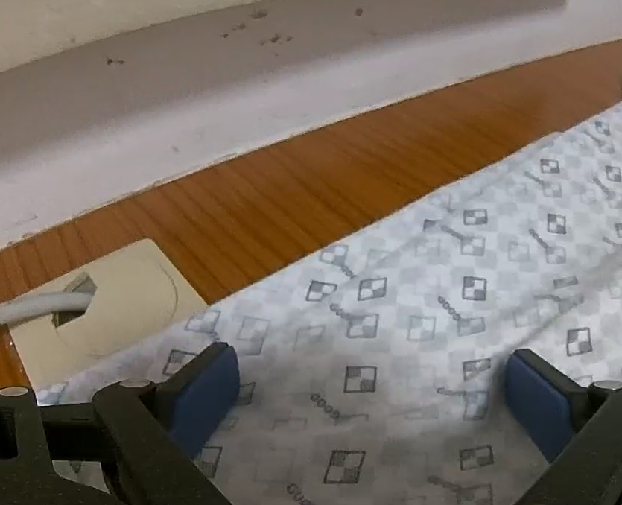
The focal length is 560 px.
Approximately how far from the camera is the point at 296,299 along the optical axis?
0.168m

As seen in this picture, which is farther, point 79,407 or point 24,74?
point 24,74

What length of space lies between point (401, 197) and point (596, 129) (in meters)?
0.124

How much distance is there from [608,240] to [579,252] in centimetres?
1.8

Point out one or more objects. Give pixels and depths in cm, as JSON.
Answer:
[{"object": "patterned white garment", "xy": [509, 310], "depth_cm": 16.4}, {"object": "wooden counter", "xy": [285, 199], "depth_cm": 23.9}, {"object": "wall socket plate", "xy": [114, 303], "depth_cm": 18.9}]

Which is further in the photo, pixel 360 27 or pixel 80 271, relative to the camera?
pixel 360 27

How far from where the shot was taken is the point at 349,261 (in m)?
0.185

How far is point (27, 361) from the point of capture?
0.552 feet

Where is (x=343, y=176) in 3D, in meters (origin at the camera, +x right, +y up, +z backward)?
(0.015, 0.035, -0.254)

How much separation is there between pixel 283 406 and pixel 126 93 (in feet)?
0.475

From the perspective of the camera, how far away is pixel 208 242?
0.216 meters

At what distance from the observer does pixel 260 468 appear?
12.6 cm

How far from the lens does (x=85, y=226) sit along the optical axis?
0.223 metres

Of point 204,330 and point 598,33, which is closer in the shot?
point 204,330

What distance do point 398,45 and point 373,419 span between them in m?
0.226

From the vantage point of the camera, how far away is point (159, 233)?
0.723 ft

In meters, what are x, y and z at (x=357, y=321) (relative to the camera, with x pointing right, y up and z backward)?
(0.013, -0.020, -0.160)

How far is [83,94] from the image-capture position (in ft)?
0.658
